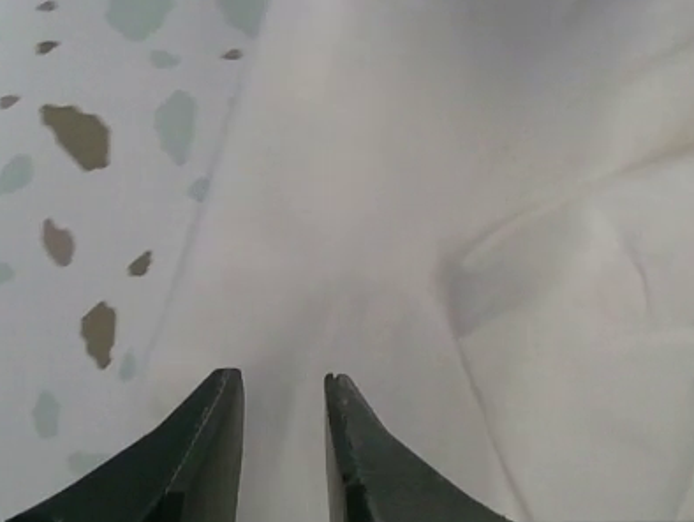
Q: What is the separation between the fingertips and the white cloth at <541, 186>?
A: Approx. 9.8 cm
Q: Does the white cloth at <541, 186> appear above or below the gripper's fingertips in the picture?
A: Above
